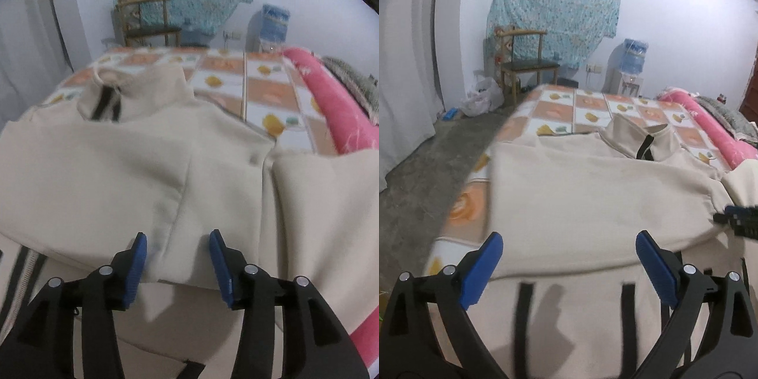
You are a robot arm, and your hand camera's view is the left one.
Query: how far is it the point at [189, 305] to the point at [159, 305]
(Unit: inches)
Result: 0.9 in
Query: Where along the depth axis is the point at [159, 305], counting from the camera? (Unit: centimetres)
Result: 11.4 cm
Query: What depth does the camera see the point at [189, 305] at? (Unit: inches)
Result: 4.5 in
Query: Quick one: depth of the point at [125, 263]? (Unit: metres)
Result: 0.082 m
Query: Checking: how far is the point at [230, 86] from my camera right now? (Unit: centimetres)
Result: 28.5 cm
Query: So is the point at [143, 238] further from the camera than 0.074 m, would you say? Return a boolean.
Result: true
